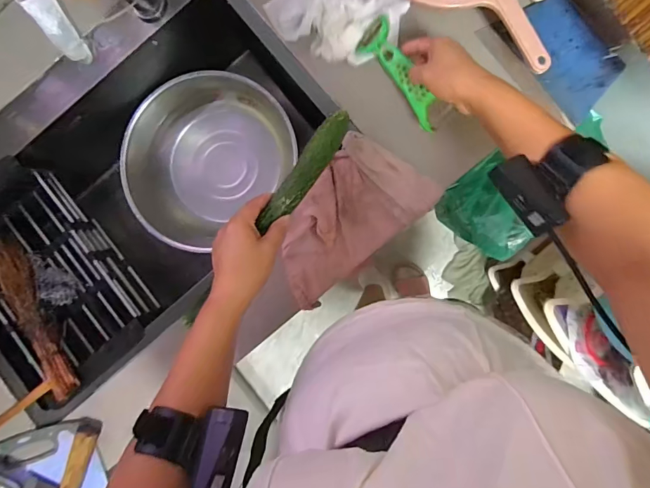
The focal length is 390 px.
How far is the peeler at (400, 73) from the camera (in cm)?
53.6
